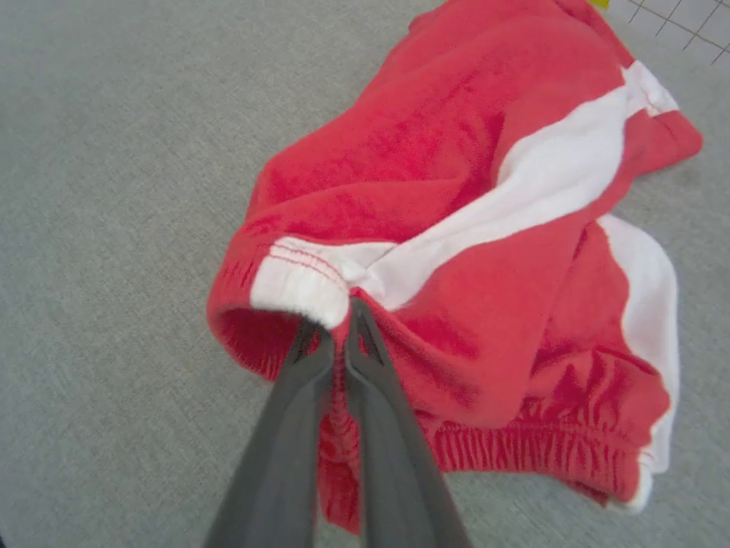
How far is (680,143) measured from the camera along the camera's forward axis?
18.9 centimetres

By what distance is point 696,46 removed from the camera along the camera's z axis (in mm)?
568

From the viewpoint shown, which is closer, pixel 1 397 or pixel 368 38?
pixel 1 397

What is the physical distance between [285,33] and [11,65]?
0.605 feet

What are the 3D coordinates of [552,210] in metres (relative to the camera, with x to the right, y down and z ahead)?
(0.067, -0.023, 0.143)

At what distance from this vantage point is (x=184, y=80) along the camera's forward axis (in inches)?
8.03

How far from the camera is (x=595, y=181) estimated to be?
152mm

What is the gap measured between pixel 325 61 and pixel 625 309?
193 millimetres

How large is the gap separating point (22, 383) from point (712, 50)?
0.843 metres

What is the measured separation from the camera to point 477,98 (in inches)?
6.01

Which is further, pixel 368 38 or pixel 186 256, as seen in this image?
pixel 368 38

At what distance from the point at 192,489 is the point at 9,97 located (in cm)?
25.3

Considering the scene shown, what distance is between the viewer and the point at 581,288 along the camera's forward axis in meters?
0.148

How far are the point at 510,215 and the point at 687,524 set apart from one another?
0.115 metres

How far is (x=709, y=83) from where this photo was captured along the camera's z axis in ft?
0.769

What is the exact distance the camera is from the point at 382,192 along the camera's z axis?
0.448ft

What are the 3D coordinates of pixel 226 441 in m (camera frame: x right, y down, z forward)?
(-0.052, 0.064, 0.138)

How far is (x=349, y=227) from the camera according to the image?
12.9 cm

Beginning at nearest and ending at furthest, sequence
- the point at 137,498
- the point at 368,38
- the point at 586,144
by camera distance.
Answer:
1. the point at 137,498
2. the point at 586,144
3. the point at 368,38

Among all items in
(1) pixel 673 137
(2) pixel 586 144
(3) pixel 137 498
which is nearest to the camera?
(3) pixel 137 498

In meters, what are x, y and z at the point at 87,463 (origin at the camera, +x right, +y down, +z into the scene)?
(-0.106, 0.073, 0.131)

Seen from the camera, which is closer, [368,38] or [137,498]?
[137,498]

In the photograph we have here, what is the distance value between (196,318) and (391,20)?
0.710 feet
